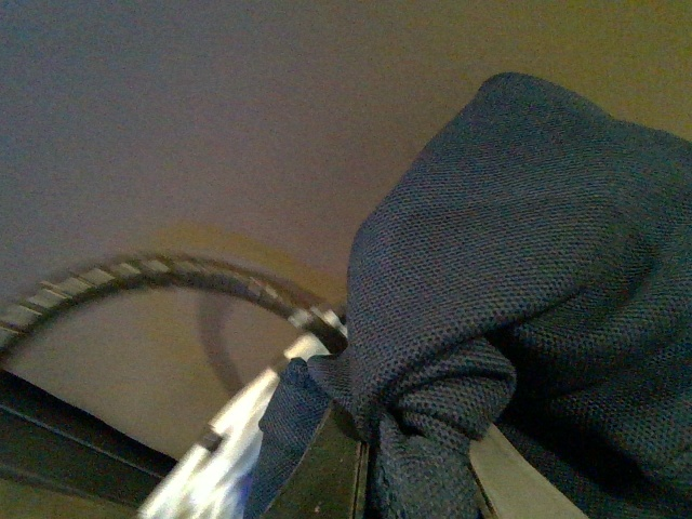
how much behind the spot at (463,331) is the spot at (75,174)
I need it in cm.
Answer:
8.3
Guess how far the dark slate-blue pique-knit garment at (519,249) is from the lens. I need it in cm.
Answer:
7.8
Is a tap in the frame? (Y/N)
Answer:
N
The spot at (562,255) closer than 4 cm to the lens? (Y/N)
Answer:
N
